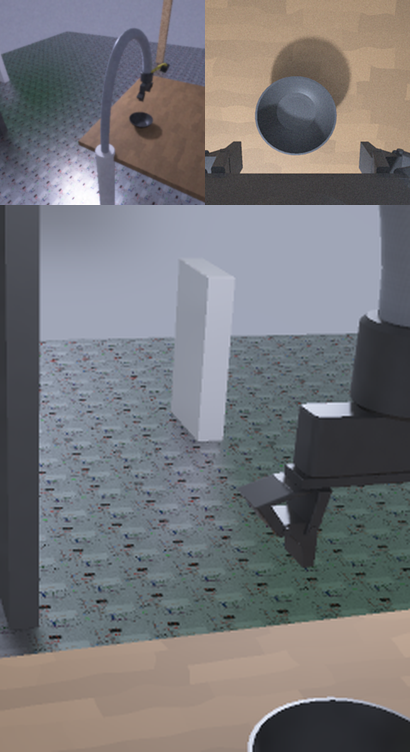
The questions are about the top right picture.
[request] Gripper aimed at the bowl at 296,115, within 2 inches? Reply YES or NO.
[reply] YES
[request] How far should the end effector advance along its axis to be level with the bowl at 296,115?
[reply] Roughly 18.6 centimetres ahead of the tips.
